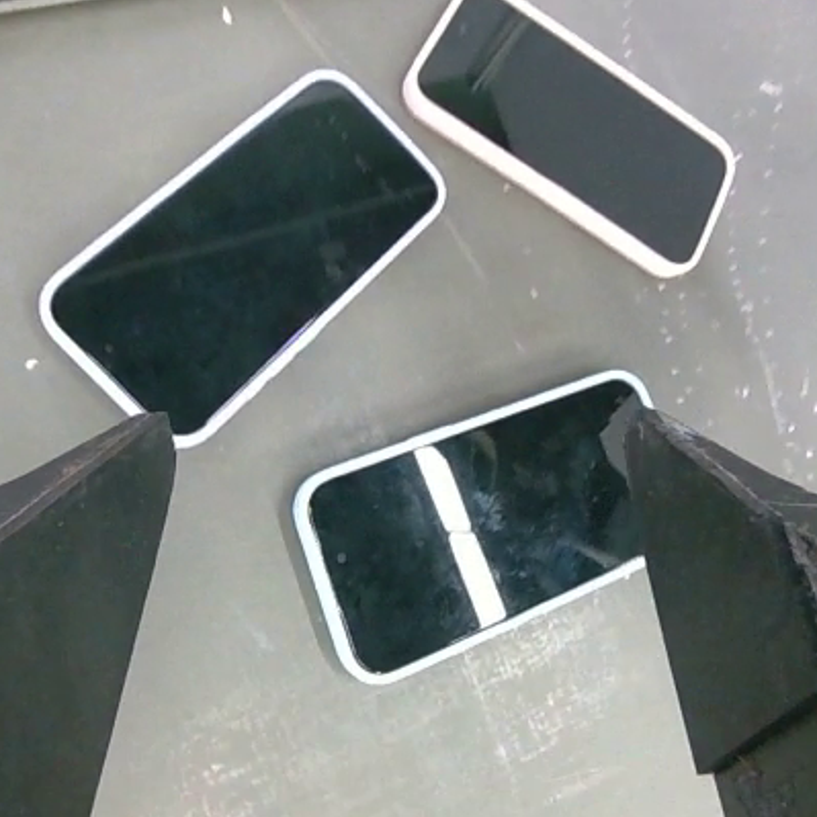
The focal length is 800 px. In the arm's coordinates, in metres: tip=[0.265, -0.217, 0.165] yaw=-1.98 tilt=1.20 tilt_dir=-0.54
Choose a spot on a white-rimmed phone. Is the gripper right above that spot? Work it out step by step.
White-rimmed phone: pixel (465, 531)
Going straight down, the gripper lands at: (274, 506)
Offset right in the image ≈ 0.069 m
Offset up in the image ≈ -0.008 m
Image right, in the arm's axes = (cos(yaw), sin(yaw)) = (cos(-1.98), sin(-1.98)) = (-0.398, -0.917)
Image up, in the arm's axes = (-sin(yaw), cos(yaw)) = (0.917, -0.398)
Move = offset right · image right + offset up · image up = 0.069 · (-0.398, -0.917) + (-0.008) · (0.917, -0.398) = (-0.035, -0.060) m
Goal = tip + move = (0.265, -0.217) + (-0.035, -0.060) = (0.230, -0.277) m
Length of the move = √((-0.035)² + (-0.060)²) = 0.069 m
Lined up (within 0.02 m)? 0.069 ≥ 0.02, so no
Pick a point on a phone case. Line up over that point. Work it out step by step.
Phone case: pixel (451, 127)
Going straight down, the gripper lands at: (274, 506)
Offset right in the image ≈ 0.065 m
Offset up in the image ≈ 0.155 m
Image right, in the arm's axes = (cos(yaw), sin(yaw)) = (cos(-1.98), sin(-1.98)) = (-0.398, -0.917)
Image up, in the arm's axes = (-sin(yaw), cos(yaw)) = (0.917, -0.398)
Move = offset right · image right + offset up · image up = 0.065 · (-0.398, -0.917) + 0.155 · (0.917, -0.398) = (0.116, -0.121) m
Goal = tip + move = (0.265, -0.217) + (0.116, -0.121) = (0.381, -0.338) m
Length of the move = √(0.116² + (-0.121)²) = 0.168 m
Already lined up (within 0.02 m)? 0.168 ≥ 0.02, so no
